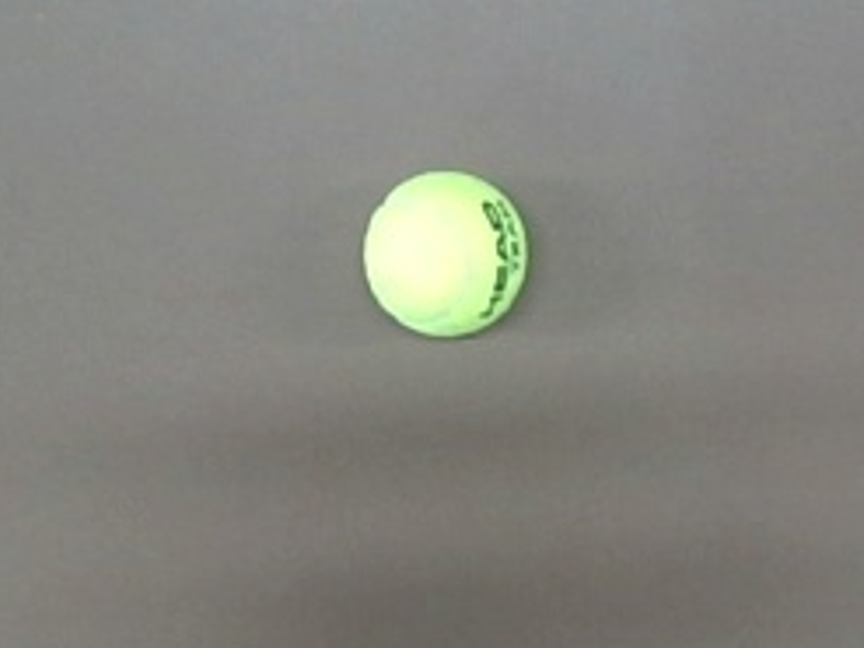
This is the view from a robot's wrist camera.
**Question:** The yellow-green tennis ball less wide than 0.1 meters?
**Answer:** yes

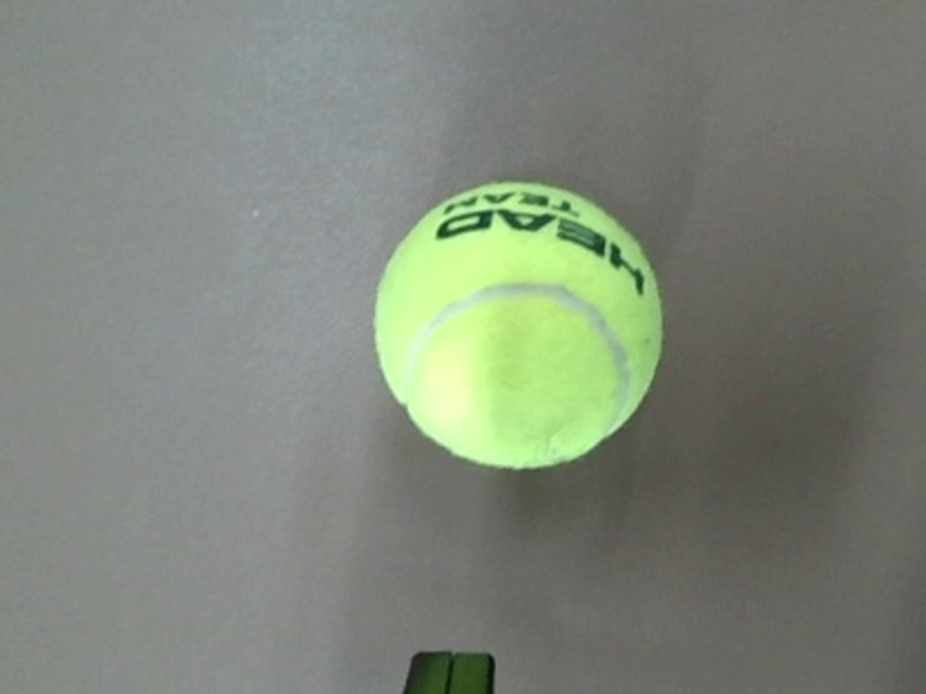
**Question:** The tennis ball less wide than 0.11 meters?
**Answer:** yes

